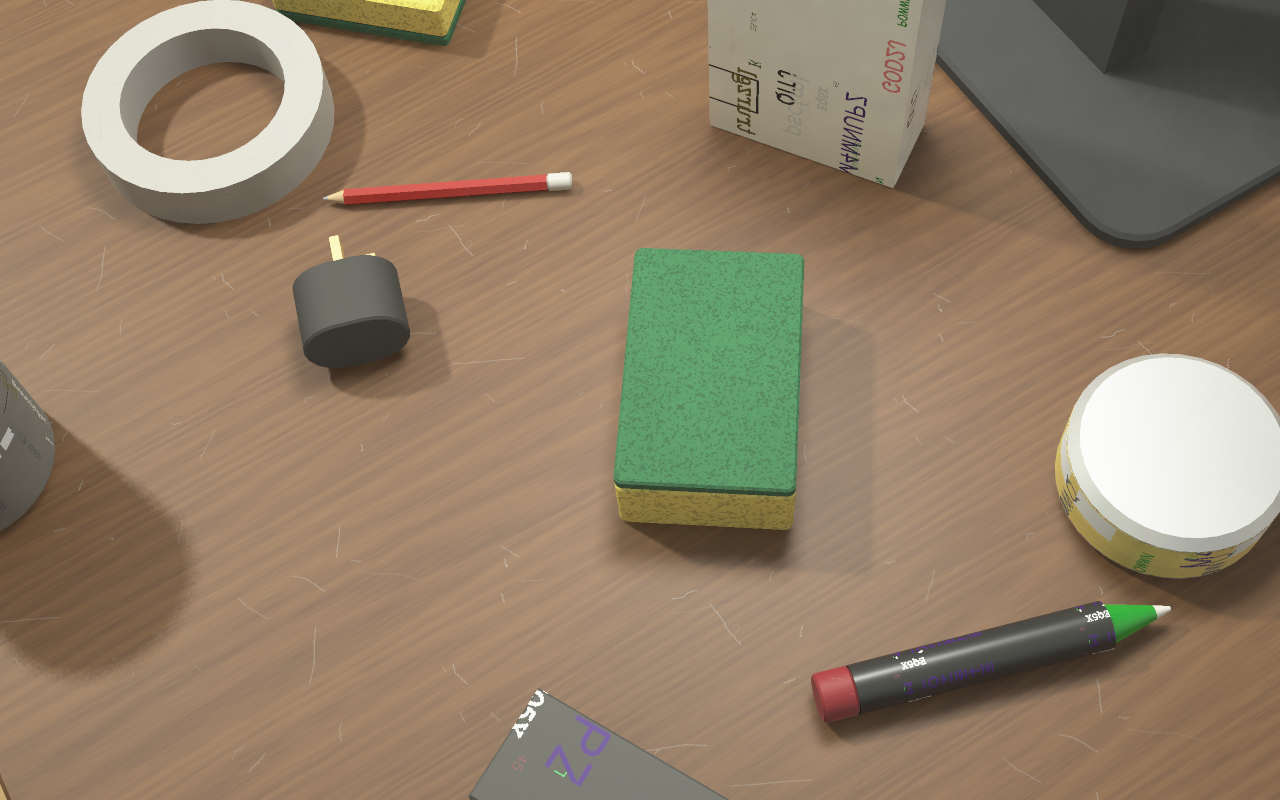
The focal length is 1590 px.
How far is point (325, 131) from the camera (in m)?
0.734
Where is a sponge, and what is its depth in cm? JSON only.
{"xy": [711, 389], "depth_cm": 62.6}
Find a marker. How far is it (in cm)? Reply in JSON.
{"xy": [976, 658], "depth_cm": 59.1}
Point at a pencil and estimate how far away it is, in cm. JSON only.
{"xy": [453, 189], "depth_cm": 71.6}
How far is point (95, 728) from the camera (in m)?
0.614
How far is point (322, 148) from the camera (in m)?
0.735
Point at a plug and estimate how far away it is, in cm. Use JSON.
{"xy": [350, 310], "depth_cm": 65.6}
